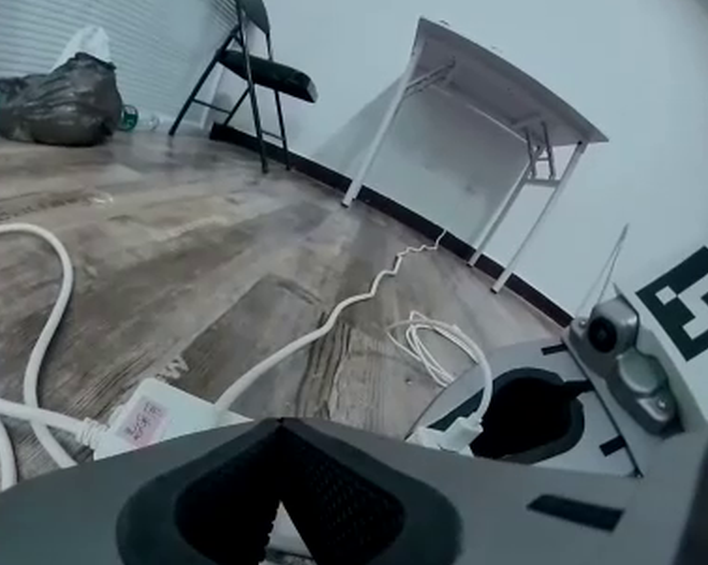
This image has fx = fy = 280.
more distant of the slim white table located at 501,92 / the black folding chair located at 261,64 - the slim white table
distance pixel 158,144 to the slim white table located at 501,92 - 133 cm
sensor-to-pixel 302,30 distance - 119 cm
